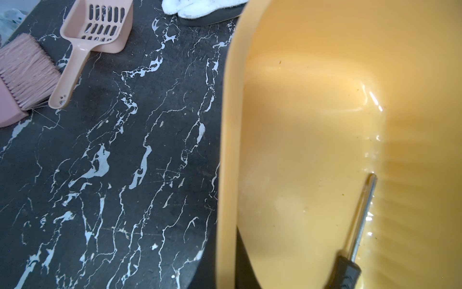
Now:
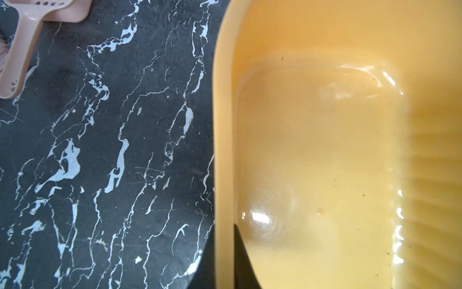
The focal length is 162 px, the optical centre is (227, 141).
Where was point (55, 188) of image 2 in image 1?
[86, 184]
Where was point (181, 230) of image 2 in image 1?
[192, 221]
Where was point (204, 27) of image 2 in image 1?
[215, 63]
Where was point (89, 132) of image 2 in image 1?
[118, 139]
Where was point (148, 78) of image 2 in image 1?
[170, 98]
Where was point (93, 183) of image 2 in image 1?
[120, 180]
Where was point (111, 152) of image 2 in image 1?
[136, 155]
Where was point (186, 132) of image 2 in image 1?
[199, 142]
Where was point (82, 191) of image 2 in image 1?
[109, 187]
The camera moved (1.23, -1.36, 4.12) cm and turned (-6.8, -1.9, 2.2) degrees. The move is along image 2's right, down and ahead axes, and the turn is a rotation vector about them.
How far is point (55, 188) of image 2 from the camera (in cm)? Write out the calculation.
Same point in image 1: (86, 184)
Lens distortion: small
Without the rotation = (86, 184) rotated by (6.8, 1.9, -2.2) degrees = (100, 168)
Shift in x = 100 − 55 = 45 px
Pixels from centre = 100 − 227 = -127 px
Depth = (focal length × move right − pixels from centre × move ahead) / shift = (162 × 1.23 − (-127) × 4.12) / 45 = (199.26 − (-523.24)) / 45 = 722.5 / 45 = 16.1 cm
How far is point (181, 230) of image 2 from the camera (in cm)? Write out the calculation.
Same point in image 1: (192, 221)
Lens distortion: small, but non-square pixels can throw off triangulation
Depth ≈ 15.0 cm
